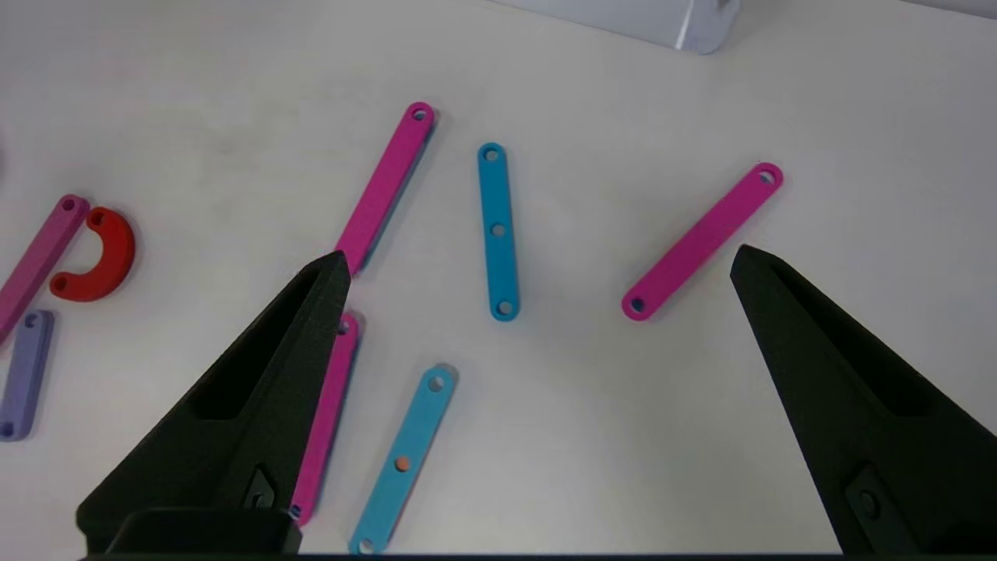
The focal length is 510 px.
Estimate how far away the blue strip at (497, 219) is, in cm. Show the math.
True size ~ 11.9 cm
Edges: (491, 142), (506, 321)
Size in the image = sqrt((506 - 491)**2 + (321 - 142)**2) = 180 px
Distance from the camera = focal length * true size / size in the image = 510 * 11.9 / 180 = 33.7 cm
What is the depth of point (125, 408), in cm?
32.8
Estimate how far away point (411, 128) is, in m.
0.337
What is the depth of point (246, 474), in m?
0.076
